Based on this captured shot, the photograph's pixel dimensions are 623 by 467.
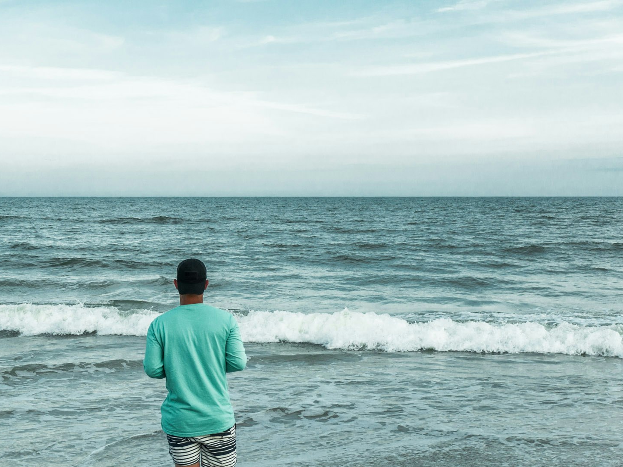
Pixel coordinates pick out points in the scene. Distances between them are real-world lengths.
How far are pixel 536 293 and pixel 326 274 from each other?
6.35 meters

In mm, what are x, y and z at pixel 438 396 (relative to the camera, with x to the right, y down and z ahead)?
(1557, 2041, 8920)

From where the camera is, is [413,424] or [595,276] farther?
[595,276]

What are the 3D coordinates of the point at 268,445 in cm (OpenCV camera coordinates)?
(-43, 208, 674)

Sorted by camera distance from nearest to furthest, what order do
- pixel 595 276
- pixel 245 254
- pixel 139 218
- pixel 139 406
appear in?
pixel 139 406, pixel 595 276, pixel 245 254, pixel 139 218

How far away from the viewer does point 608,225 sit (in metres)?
47.1

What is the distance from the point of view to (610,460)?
6620mm

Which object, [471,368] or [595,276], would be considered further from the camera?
[595,276]

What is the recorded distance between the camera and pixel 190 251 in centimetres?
2910

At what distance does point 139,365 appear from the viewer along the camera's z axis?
1033 centimetres

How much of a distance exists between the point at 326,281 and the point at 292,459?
14.5m

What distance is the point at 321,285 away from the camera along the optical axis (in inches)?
780

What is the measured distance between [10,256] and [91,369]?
723 inches

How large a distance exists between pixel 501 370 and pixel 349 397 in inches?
115

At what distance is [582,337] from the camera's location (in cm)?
1242

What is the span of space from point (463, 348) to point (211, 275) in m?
11.4

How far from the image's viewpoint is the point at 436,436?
23.6 ft

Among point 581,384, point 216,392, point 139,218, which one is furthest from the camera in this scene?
point 139,218

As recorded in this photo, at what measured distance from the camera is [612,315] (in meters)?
15.7

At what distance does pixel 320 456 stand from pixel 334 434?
0.69m

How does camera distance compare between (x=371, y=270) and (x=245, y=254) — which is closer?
(x=371, y=270)

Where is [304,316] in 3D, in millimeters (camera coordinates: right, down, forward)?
(-181, 1654, 13801)

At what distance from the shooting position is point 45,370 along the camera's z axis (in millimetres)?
9849
